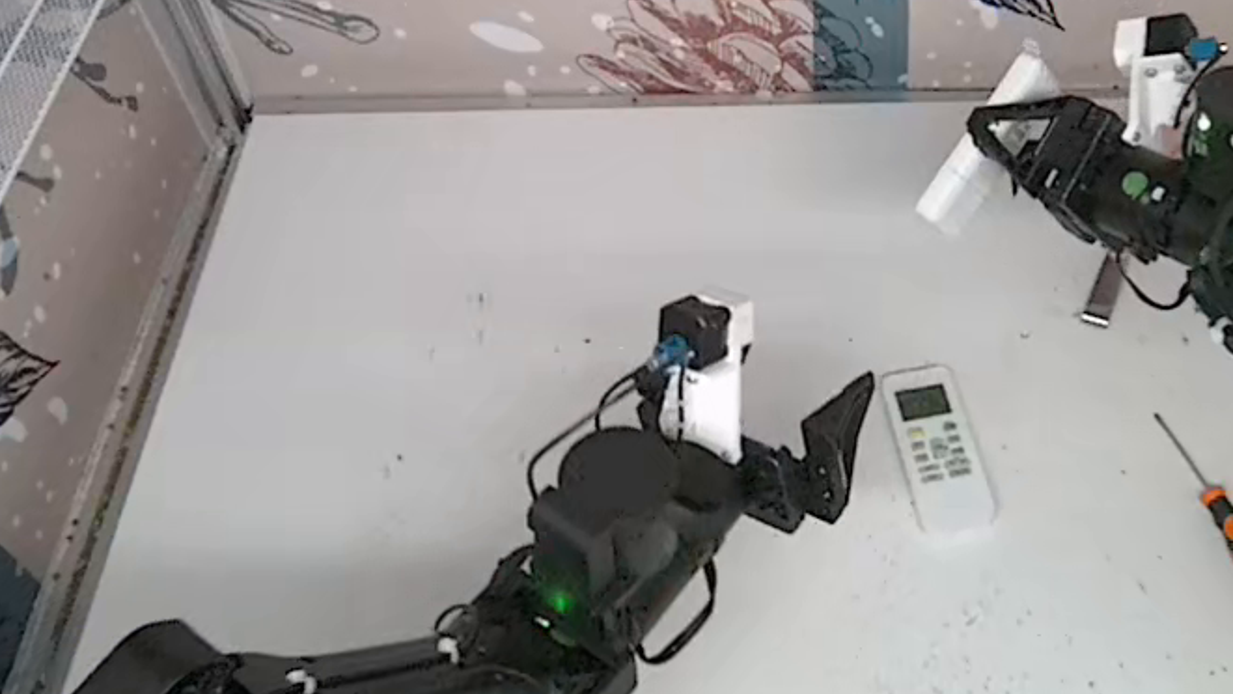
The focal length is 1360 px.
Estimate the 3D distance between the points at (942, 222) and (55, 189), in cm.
67.0
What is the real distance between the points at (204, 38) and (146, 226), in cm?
17.6
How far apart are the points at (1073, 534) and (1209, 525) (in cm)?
9.5
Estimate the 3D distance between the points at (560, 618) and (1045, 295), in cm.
52.0
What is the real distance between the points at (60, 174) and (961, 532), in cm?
72.5
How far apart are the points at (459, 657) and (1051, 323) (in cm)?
60.6
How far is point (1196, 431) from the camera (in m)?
1.008
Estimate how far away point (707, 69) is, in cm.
126.3
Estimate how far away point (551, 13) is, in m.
1.222
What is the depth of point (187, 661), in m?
0.482
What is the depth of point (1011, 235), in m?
0.893
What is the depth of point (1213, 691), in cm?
89.0
